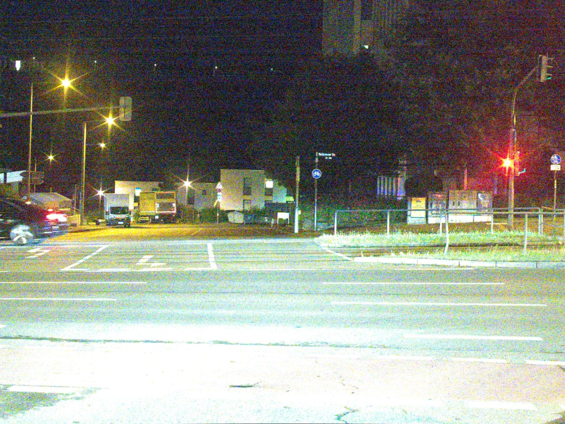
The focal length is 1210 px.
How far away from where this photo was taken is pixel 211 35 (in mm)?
31011

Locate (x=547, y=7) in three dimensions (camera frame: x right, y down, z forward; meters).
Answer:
(12.32, -9.41, 56.29)

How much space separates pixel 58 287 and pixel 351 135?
39.6m

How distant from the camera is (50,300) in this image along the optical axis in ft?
56.5

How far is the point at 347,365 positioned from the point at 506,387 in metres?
1.66

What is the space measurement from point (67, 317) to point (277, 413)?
6.74 meters

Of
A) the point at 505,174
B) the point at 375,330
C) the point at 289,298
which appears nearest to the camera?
the point at 375,330

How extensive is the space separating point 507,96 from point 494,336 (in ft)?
128

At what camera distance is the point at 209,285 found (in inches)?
786

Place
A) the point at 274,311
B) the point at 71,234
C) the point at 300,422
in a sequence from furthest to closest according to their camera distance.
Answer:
the point at 71,234, the point at 274,311, the point at 300,422

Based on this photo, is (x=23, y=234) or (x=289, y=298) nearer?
(x=289, y=298)

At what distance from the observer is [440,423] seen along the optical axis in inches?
332

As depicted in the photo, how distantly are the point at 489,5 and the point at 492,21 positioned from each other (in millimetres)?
828

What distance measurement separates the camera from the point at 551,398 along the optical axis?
9.69 meters

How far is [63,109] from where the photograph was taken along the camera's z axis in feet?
172

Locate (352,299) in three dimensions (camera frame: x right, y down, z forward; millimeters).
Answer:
(1025, 1273, 17829)

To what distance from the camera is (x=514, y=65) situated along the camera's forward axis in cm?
5298

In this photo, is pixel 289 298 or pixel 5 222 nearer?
pixel 289 298

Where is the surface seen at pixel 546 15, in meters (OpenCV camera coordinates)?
(12.26, -9.05, 56.11)

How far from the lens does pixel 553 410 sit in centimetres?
921

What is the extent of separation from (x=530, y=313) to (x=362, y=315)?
2307 mm

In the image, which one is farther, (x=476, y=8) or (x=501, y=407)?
(x=476, y=8)

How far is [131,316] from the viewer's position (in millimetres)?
15140
